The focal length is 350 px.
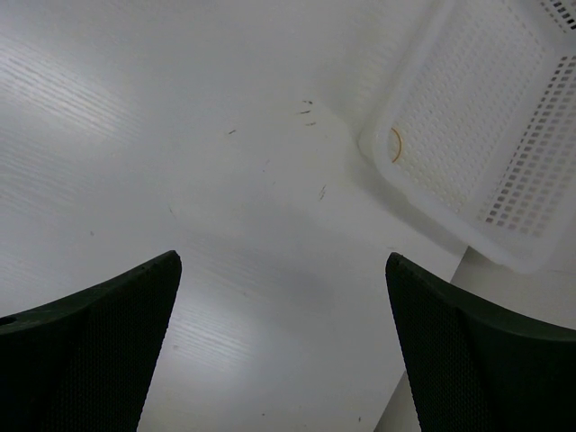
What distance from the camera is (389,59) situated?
15.59 inches

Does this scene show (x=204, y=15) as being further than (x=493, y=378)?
Yes

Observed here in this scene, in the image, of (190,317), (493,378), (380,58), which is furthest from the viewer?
(380,58)

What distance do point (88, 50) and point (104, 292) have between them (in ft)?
0.940

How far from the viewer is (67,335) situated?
7.6 centimetres

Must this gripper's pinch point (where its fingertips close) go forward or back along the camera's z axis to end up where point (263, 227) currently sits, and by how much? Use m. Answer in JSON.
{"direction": "forward", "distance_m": 0.227}

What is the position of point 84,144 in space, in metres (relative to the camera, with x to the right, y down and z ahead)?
(-0.186, -0.061, 0.307)

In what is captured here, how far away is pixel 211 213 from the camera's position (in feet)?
1.165

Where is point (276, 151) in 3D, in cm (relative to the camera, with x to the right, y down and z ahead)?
(-2.0, -6.4, 36.8)

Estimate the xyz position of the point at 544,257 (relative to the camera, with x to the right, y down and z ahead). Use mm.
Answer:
(272, 48, 381)

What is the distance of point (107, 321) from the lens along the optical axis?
9.1 centimetres

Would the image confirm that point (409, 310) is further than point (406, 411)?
No

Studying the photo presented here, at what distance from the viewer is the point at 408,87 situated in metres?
0.293

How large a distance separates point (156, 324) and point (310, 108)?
29.9 centimetres

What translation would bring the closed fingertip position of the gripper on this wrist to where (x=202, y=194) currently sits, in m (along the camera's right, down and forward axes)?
(-0.087, -0.038, 0.200)

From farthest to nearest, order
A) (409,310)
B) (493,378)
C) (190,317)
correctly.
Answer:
(190,317)
(409,310)
(493,378)

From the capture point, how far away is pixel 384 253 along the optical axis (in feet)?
1.427

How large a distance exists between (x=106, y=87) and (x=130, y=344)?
278mm

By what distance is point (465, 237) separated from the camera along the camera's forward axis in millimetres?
340

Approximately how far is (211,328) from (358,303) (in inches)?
6.99

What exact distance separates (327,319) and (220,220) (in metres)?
0.177

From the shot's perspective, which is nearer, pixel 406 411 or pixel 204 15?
pixel 204 15

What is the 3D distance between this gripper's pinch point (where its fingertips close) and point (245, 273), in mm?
237

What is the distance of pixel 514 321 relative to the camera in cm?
7.6

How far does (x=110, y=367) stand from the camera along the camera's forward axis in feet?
0.305

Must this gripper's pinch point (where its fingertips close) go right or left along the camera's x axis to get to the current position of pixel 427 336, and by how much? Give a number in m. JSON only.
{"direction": "right", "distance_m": 0.043}

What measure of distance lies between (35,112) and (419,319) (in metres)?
0.336
